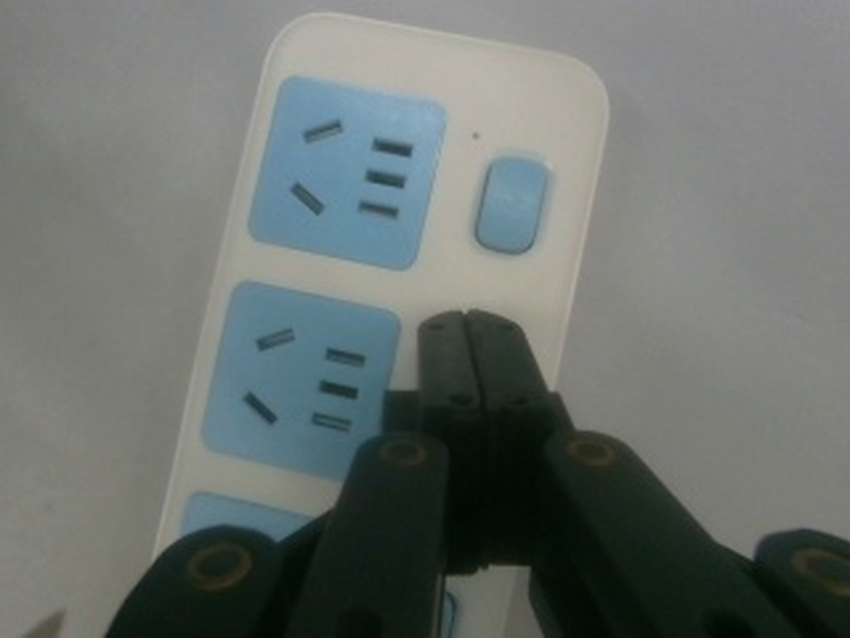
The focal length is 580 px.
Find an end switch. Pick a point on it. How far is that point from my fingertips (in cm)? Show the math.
Where the fingertips would meet: pixel (458, 352), depth ≈ 11.2 cm
End switch: pixel (511, 203), depth ≈ 10.5 cm
Forward = object depth − fingertip depth = 10.5 − 11.2 = -0.7 cm
Right of the fingertips ≈ 0.9 cm
Down from the fingertips ≈ -2.8 cm
Total distance = √(forward² + right² + down²) = √((-0.7)² + 0.9² + (-2.8)²) = 3.0 cm
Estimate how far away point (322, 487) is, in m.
0.109
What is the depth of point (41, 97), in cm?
14.8
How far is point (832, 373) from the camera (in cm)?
13.7
